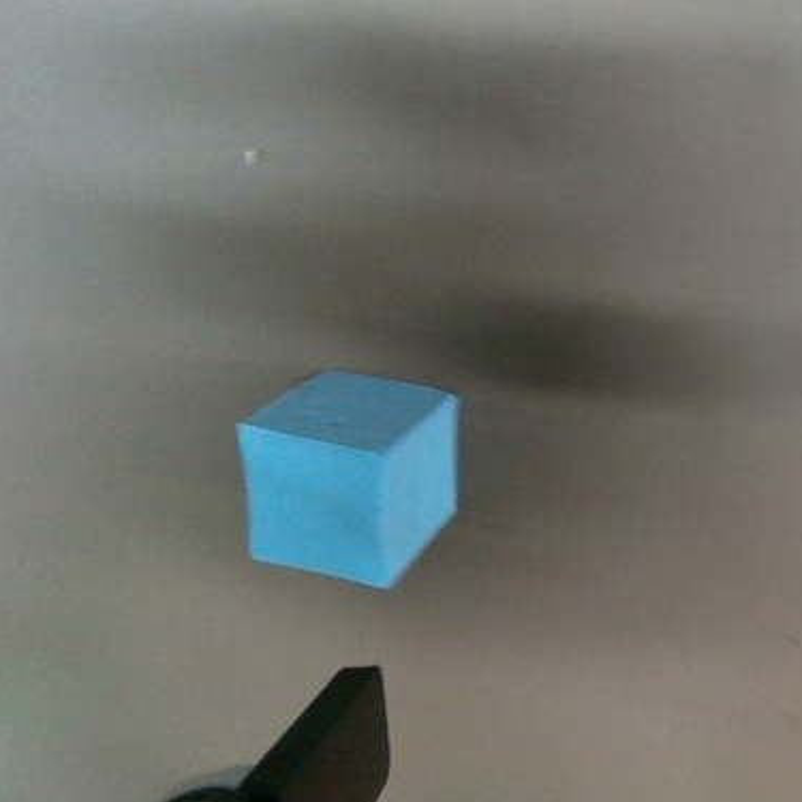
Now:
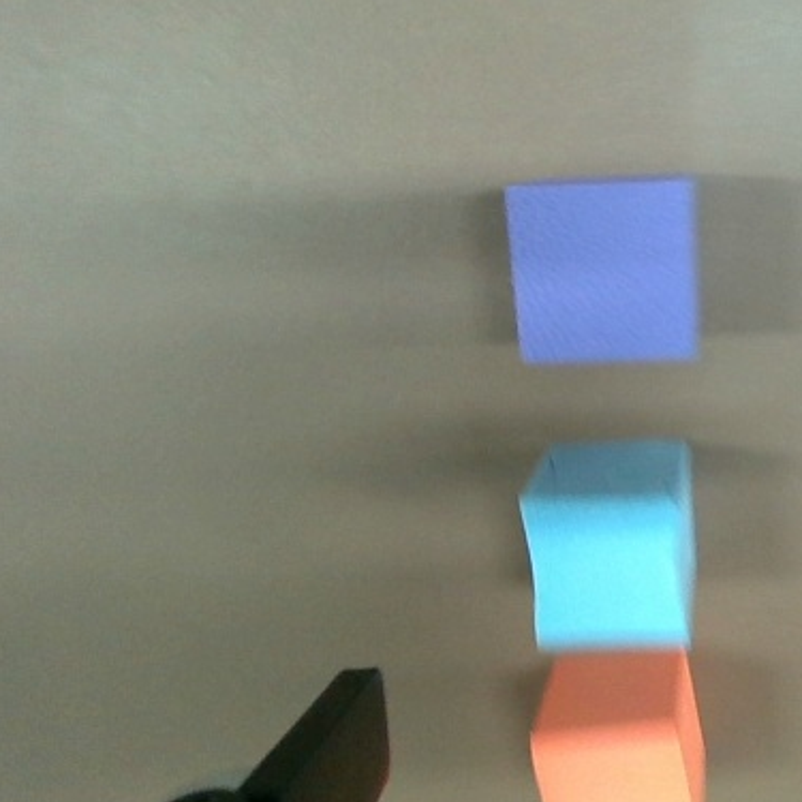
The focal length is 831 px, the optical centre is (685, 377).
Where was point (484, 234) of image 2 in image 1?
out of view
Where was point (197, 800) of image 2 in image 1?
on the gripper
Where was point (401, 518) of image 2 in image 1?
[785, 570]
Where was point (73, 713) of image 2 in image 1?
[390, 677]
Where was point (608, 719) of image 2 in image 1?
out of view
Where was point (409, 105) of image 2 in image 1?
out of view
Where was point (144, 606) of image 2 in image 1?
[487, 598]
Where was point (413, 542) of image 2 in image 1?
[791, 594]
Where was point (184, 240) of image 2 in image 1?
[639, 253]
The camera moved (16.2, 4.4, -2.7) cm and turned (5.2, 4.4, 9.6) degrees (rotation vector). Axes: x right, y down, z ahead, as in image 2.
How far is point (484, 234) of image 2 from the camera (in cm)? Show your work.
In image 1: out of view, so can't triangulate
Depth by eye: about 33.5 cm
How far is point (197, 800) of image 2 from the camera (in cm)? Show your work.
In image 1: it moves with the camera, so can't triangulate
Depth by eye: about 10.5 cm
